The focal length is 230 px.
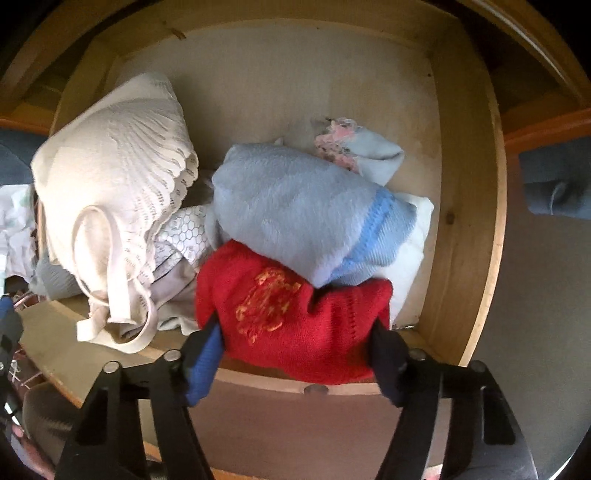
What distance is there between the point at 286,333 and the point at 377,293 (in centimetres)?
4.7

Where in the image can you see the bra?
[115, 177]

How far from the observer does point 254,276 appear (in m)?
0.107

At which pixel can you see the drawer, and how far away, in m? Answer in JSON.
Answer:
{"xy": [477, 229], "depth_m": 0.143}

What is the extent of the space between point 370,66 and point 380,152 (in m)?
0.132

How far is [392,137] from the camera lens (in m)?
0.190

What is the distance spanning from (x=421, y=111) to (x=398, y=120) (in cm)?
3.7

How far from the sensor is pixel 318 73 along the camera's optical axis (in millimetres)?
173

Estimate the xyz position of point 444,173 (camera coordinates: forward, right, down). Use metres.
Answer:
(0.194, 0.159, -0.081)

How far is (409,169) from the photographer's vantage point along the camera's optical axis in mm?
197

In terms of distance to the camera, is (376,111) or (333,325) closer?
(333,325)

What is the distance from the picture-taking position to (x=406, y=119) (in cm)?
18.6

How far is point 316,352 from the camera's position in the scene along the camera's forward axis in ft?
0.294

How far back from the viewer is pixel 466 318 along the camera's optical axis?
0.143 metres

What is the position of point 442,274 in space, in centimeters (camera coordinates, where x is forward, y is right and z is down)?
(19.4, 14.9, 2.5)

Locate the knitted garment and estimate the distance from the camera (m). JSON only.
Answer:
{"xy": [296, 325], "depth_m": 0.091}

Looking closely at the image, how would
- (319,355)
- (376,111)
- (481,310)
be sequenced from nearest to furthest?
(319,355)
(481,310)
(376,111)

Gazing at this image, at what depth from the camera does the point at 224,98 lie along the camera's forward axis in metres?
0.173

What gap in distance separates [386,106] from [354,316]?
0.208 meters

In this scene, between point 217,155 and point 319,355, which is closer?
point 319,355
